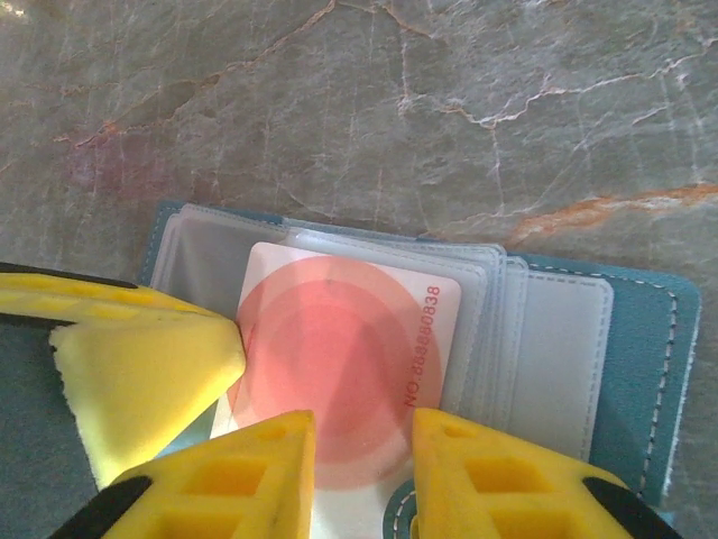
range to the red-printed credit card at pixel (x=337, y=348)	0.108m
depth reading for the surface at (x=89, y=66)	0.221m
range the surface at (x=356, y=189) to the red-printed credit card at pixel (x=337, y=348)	0.046m
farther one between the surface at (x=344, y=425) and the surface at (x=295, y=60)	the surface at (x=295, y=60)
